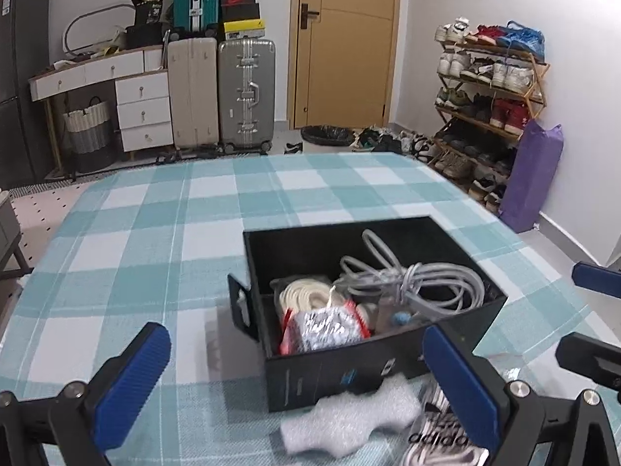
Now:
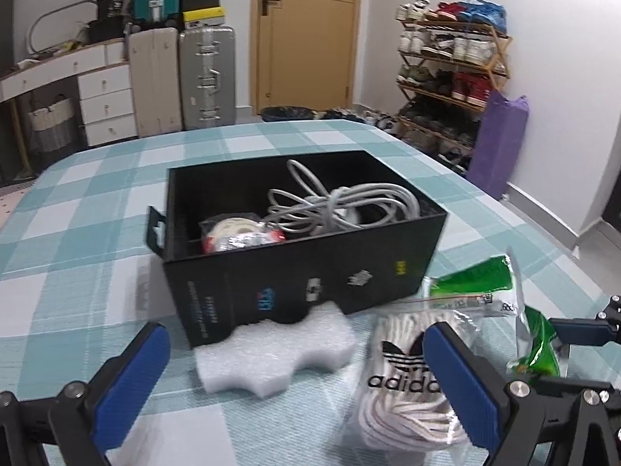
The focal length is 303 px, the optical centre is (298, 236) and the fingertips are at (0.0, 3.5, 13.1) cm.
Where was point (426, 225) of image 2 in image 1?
[488, 309]
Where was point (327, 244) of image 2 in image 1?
[405, 336]
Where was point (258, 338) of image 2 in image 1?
[338, 410]
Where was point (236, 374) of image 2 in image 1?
[319, 442]
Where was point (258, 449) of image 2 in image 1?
out of view
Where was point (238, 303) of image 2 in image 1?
[322, 380]
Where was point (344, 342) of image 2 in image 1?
[411, 412]
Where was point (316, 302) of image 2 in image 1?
[388, 374]
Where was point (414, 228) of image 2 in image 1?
[477, 312]
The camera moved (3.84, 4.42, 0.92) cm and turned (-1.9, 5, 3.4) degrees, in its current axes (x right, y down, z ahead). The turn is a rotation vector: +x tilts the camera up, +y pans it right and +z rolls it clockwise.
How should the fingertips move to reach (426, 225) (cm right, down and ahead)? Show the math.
Match in image 1: (488, 309)
Lens distortion: too large to triangulate
Depth by eye ≈ 18.0 cm
Right of the camera ≈ 8.2 cm
Down from the camera ≈ -0.7 cm
From the fingertips = (right, down, depth) - fingertips = (8.2, -0.7, 18.0) - (0.0, 3.5, 13.1) = (8.2, -4.2, 4.9) cm
Is that point where the fingertips would close? no
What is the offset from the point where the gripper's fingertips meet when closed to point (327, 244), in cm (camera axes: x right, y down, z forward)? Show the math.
Match in image 1: (405, 336)
Lens distortion: too large to triangulate
Depth by eye ≈ 15.9 cm
Right of the camera = (x - centre x) × depth / focal length = (327 - 298) × 15.9 / 303 = 1.5 cm
Down from the camera = (y - centre y) × depth / focal length = (244 - 236) × 15.9 / 303 = 0.4 cm
From the fingertips = (right, down, depth) - fingertips = (1.5, 0.4, 15.9) - (0.0, 3.5, 13.1) = (1.5, -3.1, 2.8) cm
Is that point where the fingertips would close? no
